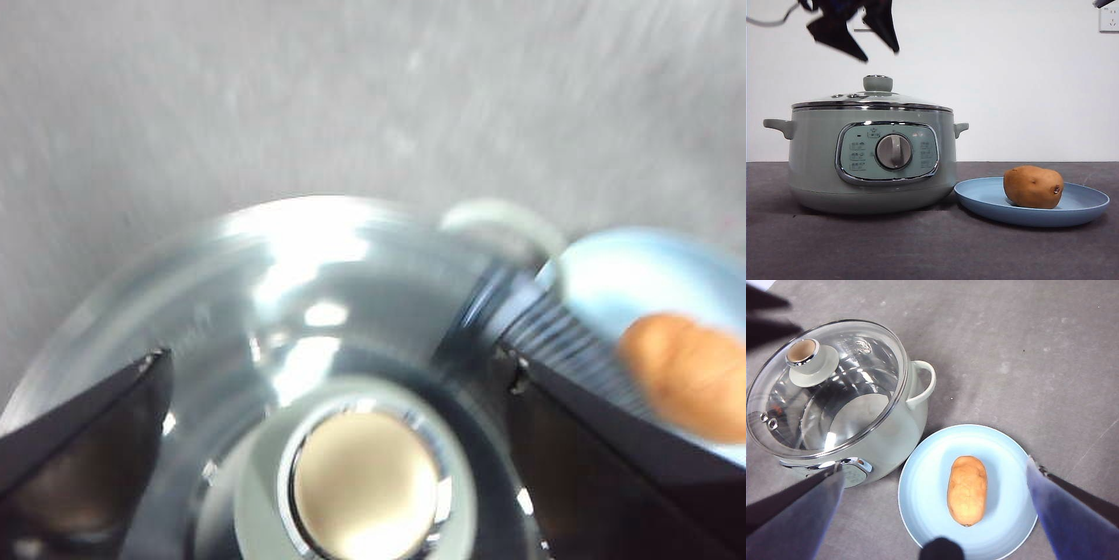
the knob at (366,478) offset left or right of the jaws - right by 0.9 cm
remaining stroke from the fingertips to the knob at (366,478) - 1.3 cm
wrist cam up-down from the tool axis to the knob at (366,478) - down by 4.3 cm
